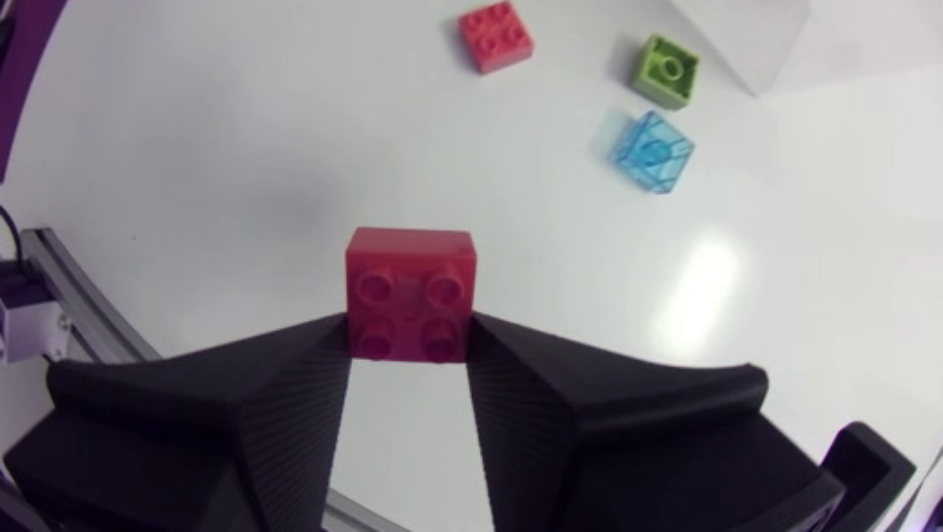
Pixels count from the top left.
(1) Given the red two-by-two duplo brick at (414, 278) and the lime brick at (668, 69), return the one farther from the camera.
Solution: My answer is the lime brick.
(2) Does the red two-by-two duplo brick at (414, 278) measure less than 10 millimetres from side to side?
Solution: No.
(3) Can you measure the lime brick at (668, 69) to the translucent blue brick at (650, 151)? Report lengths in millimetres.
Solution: About 52 millimetres.
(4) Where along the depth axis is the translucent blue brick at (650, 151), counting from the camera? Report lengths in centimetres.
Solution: 18.6 centimetres from the camera.
